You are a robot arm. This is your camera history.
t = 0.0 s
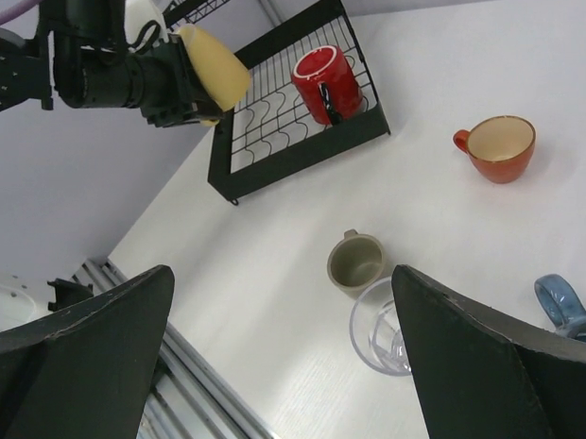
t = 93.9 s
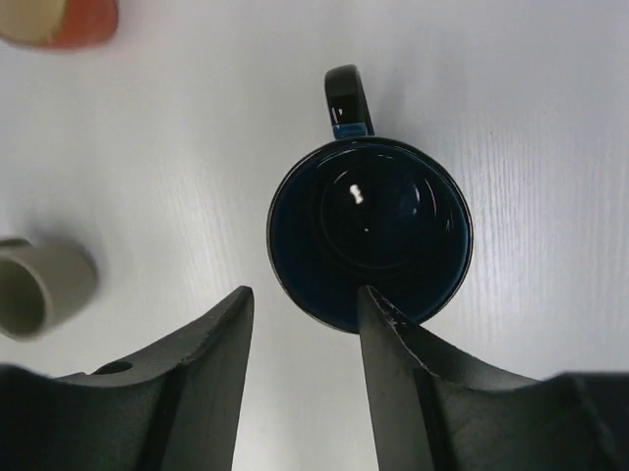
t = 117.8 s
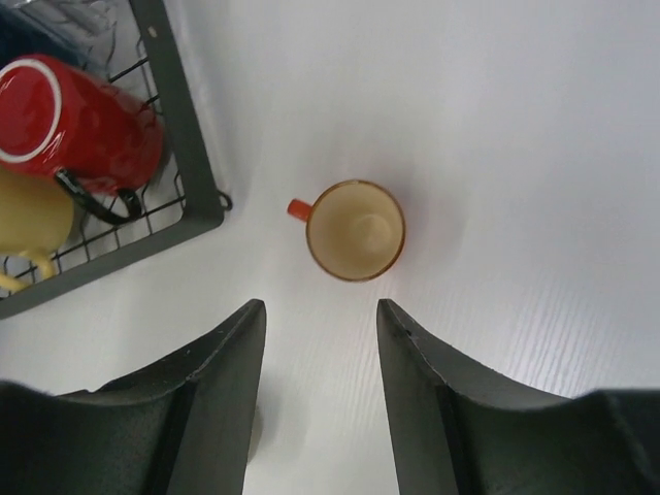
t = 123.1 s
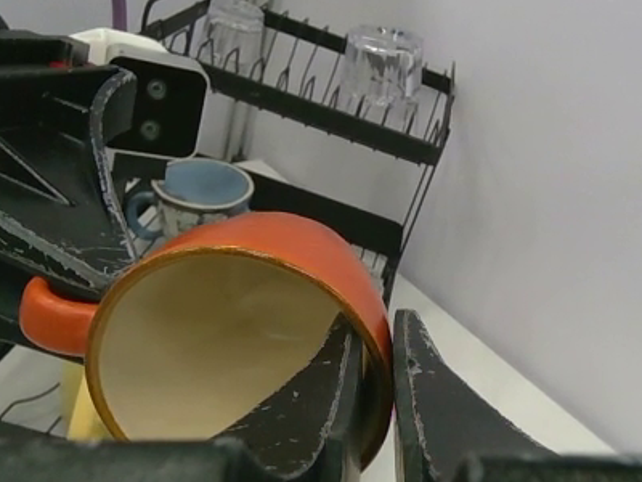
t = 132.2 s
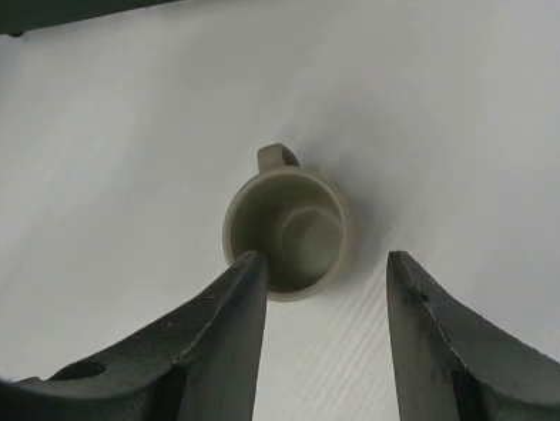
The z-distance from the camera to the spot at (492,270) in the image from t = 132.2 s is 11.4 in.
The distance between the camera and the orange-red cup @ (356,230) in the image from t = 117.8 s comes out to 12.0 in.
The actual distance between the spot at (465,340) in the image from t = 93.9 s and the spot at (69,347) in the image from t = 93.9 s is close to 13.0 in.
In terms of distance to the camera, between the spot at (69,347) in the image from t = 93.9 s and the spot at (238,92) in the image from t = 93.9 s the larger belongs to the spot at (69,347) in the image from t = 93.9 s.
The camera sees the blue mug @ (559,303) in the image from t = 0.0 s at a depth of 10.3 in.
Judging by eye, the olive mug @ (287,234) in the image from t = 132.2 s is 12.6 in from the camera.
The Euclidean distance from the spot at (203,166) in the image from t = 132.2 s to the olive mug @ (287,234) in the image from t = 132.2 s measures 3.0 in.
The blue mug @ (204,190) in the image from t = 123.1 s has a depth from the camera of 24.2 in.
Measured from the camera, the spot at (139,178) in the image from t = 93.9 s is 11.2 in away.
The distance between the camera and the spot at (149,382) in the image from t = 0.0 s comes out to 4.9 in.
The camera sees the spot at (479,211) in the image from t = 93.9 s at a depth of 9.2 in.
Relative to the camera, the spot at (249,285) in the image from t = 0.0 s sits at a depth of 20.6 in.
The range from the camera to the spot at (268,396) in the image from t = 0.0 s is 16.4 in.
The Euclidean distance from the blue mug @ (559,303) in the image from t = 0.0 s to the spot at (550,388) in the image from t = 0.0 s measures 9.8 in.
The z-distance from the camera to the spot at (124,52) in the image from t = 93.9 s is 10.4 in.
